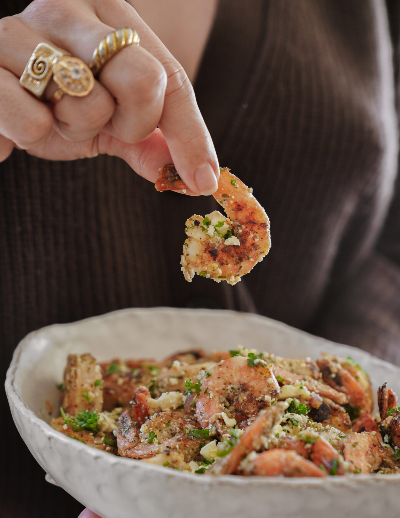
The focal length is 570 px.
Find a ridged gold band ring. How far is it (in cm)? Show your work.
Position in the image: (112, 47)
Edges: (89, 66), (133, 29)
Size in the image = sqrt((133 - 89)^2 + (66 - 29)^2) = 57 px
Actual size: about 2.1 cm
Depth = focal length * actual size / size in the image = 570 * 2.1 / 57 = 21.0 cm
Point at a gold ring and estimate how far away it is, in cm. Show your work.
Position in the image: (40, 68)
Edges: (29, 91), (52, 45)
Size in the image = sqrt((52 - 29)^2 + (91 - 45)^2) = 51 px
Actual size: about 1.8 cm
Depth = focal length * actual size / size in the image = 570 * 1.8 / 51 = 20.1 cm
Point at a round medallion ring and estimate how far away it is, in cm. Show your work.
Position in the image: (72, 77)
Edges: (62, 56), (79, 96)
Size in the image = sqrt((79 - 62)^2 + (96 - 56)^2) = 43 px
Actual size: about 1.6 cm
Depth = focal length * actual size / size in the image = 570 * 1.6 / 43 = 21.2 cm
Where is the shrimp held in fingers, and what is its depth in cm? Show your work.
Position in the image: (222, 232)
Edges: (171, 166), (238, 280)
Size in the image = sqrt((238 - 171)^2 + (280 - 166)^2) = 132 px
Actual size: about 5.8 cm
Depth = focal length * actual size / size in the image = 570 * 5.8 / 132 = 25.0 cm
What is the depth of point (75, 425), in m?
0.248
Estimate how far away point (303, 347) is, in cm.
33.4
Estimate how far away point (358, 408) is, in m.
0.271
